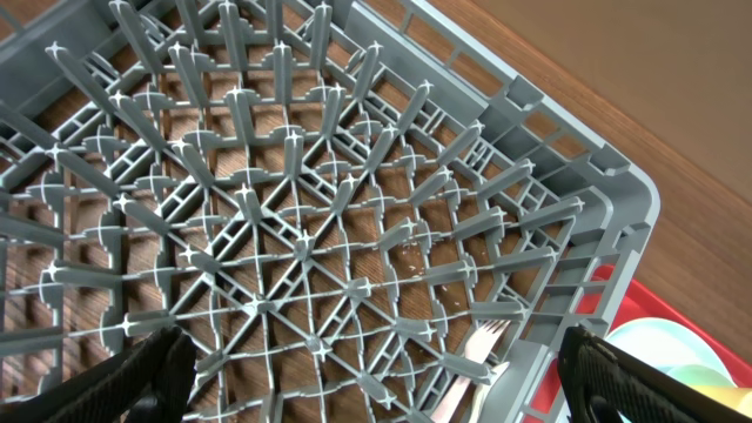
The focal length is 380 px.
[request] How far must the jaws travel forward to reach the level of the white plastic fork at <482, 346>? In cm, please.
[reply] 17.3cm.
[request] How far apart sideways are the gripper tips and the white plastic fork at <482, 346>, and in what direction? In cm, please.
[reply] 9.2cm right.
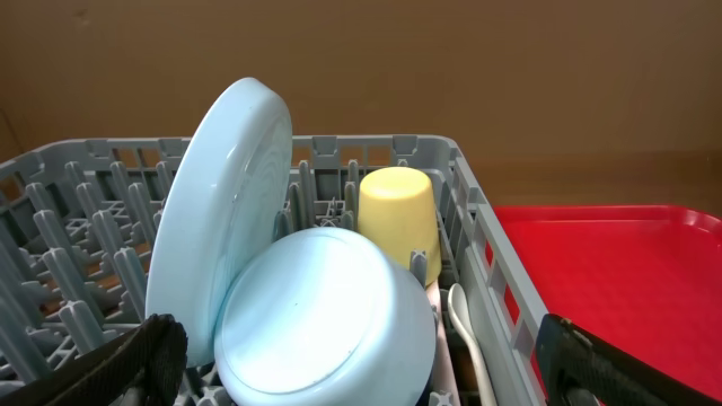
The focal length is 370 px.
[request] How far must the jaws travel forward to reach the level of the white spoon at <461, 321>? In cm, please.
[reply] 13.7cm.
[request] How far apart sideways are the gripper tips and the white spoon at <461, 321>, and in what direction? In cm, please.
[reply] 7.6cm right.
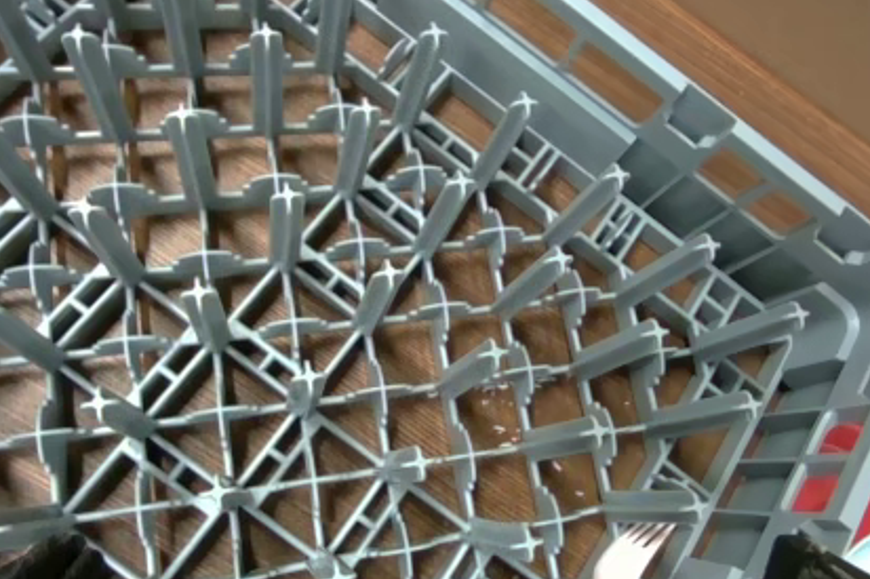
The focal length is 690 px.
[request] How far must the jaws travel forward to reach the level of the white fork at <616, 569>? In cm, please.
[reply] 17.5cm.
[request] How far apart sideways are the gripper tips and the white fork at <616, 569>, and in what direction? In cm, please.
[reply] 8.8cm right.
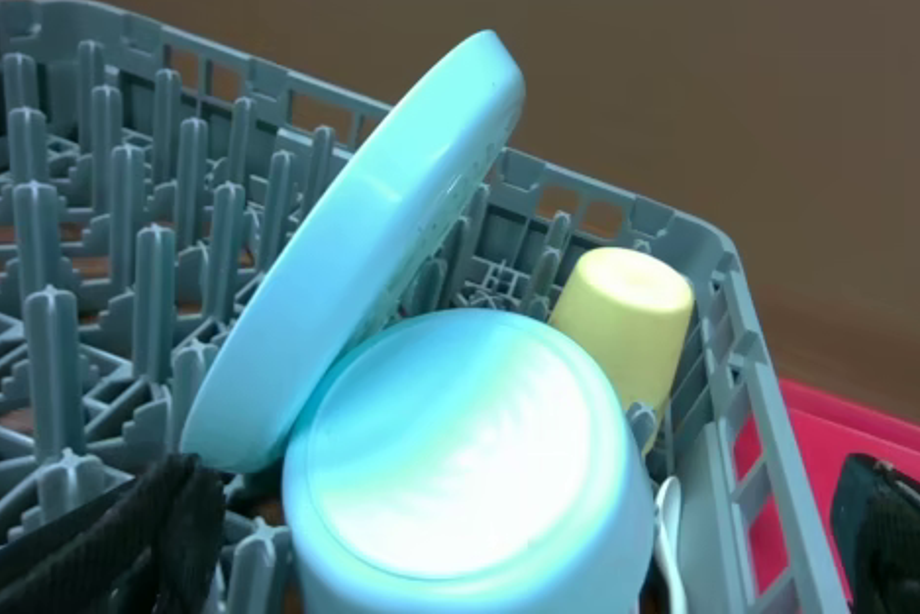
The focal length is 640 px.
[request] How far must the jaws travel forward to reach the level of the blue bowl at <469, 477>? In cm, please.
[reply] 5.6cm.
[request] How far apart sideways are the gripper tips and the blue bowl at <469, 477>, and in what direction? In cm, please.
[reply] 1.5cm left.
